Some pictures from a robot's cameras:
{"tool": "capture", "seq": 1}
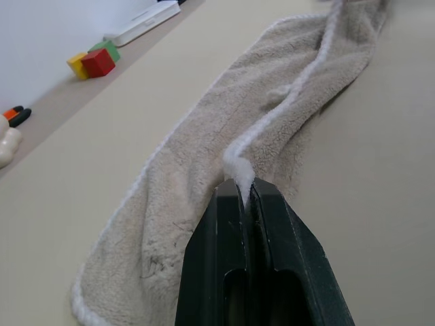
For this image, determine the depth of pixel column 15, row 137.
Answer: about 16.7 in
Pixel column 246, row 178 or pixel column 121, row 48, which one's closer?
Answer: pixel column 246, row 178
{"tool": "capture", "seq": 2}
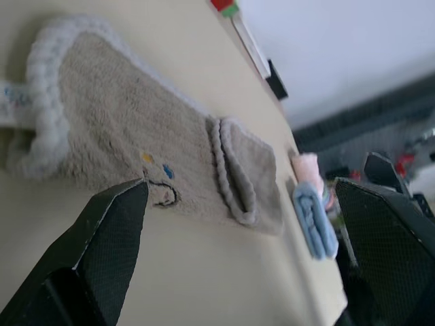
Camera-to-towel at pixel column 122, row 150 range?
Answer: about 5.5 in
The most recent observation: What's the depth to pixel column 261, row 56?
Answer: about 30.4 in
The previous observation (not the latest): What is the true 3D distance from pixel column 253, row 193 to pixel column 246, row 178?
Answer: about 0.6 in
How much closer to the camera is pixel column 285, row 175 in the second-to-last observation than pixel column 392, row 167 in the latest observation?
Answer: 5.7 in
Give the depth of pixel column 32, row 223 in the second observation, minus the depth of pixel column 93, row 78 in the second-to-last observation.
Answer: -17.6 in
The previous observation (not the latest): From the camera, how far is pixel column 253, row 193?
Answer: about 3.1 in
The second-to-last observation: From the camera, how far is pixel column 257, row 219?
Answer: about 2.7 in
